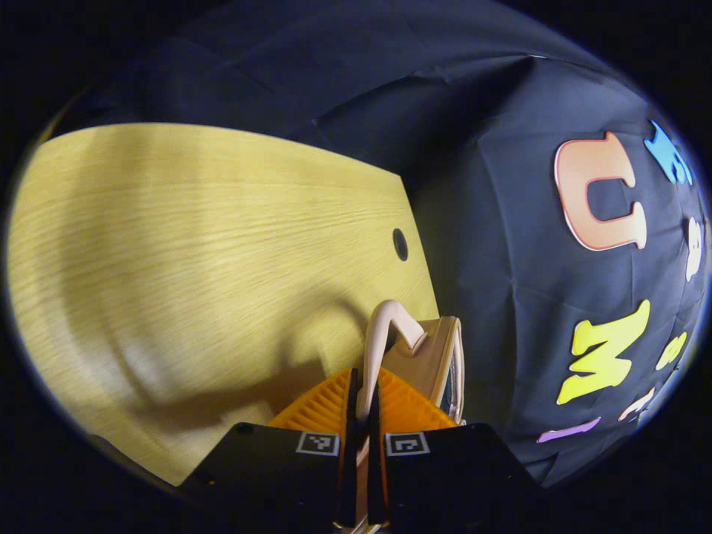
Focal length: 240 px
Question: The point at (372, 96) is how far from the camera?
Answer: 36.2 centimeters, roughly.

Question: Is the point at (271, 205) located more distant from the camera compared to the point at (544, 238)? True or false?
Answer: False.

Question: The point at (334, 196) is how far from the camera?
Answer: Depth: 20.1 centimeters.

